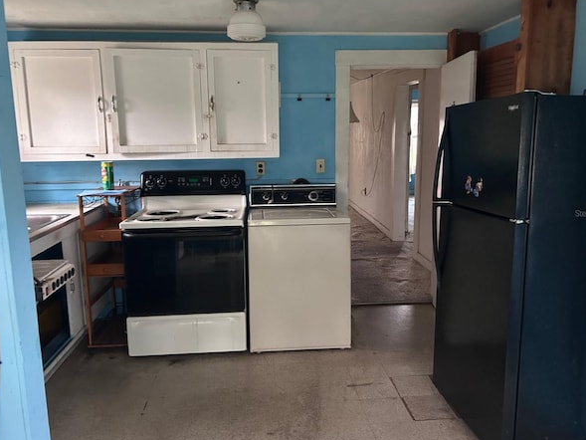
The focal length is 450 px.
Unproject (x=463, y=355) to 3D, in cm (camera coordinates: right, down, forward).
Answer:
(83, 66, 218)

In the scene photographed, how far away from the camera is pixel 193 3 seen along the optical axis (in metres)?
2.55

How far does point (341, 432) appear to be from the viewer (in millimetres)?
2176

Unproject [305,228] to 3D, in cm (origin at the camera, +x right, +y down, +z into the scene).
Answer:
(8, 5, 279)

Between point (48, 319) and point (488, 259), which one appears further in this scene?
point (48, 319)

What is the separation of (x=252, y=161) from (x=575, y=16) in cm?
218

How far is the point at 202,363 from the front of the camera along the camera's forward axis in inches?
112

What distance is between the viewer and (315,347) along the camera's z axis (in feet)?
9.73

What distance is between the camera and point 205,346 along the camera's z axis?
288 centimetres

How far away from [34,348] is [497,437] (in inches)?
72.8

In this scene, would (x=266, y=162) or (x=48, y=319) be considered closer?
(x=48, y=319)

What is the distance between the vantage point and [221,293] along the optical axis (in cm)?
285

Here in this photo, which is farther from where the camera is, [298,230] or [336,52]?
[336,52]

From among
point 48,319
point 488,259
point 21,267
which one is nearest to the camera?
point 21,267

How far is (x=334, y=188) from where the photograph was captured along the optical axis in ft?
10.8

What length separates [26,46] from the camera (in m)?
2.83

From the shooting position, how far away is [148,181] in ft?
10.5

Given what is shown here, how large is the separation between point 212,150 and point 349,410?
1.83m

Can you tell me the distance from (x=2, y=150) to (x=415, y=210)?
13.9 ft

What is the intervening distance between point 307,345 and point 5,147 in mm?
2140

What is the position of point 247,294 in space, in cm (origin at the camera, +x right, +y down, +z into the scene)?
(-30, 48, 290)

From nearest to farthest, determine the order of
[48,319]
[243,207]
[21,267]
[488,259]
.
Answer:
[21,267]
[488,259]
[48,319]
[243,207]

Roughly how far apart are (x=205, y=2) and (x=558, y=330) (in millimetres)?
2422
